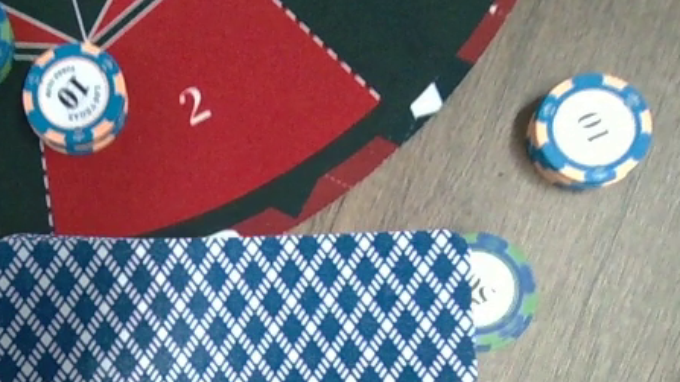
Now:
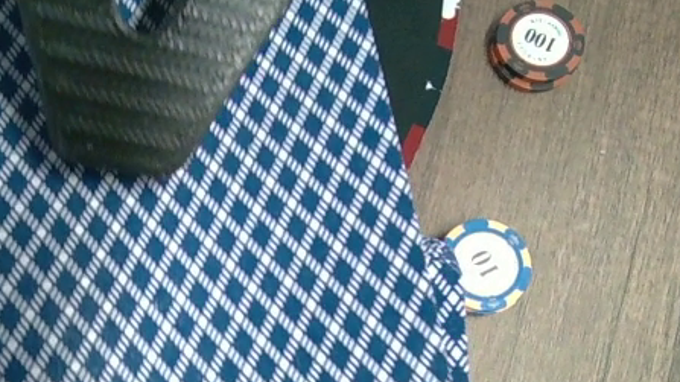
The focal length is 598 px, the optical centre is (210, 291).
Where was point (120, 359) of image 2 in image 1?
moved
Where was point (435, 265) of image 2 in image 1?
moved
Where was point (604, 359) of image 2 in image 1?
out of view
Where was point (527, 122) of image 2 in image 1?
out of view
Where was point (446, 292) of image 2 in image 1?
moved
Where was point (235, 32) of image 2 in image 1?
moved
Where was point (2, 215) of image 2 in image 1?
moved
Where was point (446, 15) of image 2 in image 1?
out of view
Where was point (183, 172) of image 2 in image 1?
moved
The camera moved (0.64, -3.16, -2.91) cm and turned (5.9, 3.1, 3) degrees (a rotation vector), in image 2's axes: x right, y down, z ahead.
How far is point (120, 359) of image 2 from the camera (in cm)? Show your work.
In image 1: it moved, so can't triangulate
Depth ~ 6.5 cm
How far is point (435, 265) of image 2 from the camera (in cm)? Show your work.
In image 1: it moved, so can't triangulate
Depth ~ 6.8 cm
